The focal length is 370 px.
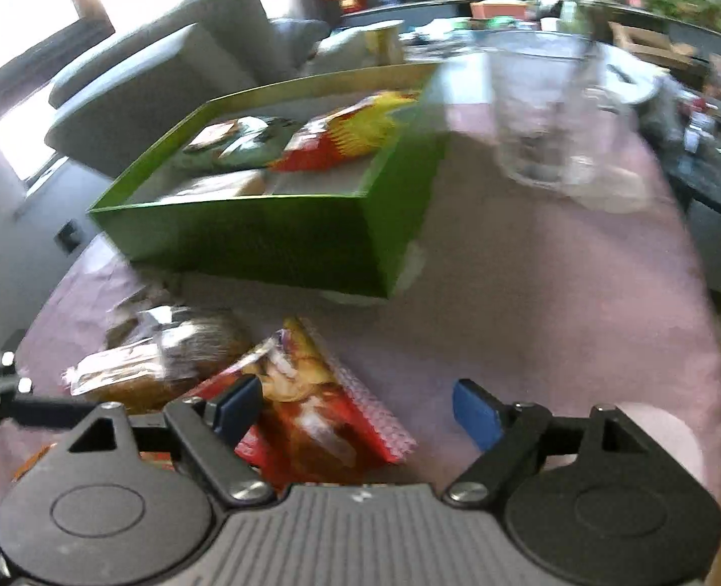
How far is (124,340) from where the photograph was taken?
20.7 cm

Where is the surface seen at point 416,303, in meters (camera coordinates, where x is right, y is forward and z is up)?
(0.029, 0.196, -0.006)

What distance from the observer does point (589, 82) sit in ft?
0.515

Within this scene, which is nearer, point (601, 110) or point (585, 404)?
point (585, 404)

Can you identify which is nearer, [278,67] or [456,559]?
[456,559]

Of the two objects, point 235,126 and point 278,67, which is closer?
point 235,126

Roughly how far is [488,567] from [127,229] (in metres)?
0.303

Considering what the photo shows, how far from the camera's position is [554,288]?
7.00 inches

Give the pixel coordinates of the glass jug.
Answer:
(551, 109)

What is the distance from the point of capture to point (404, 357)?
0.578ft

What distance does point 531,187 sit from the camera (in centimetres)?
23.3

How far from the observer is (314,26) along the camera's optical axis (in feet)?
2.223

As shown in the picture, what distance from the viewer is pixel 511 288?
0.185m

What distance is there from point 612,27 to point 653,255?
220.0 cm

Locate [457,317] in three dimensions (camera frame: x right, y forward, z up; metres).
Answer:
(0.049, 0.184, -0.012)

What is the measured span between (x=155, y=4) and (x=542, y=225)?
190.3 centimetres

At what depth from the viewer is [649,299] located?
0.506 feet

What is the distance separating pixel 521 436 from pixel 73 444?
100 mm
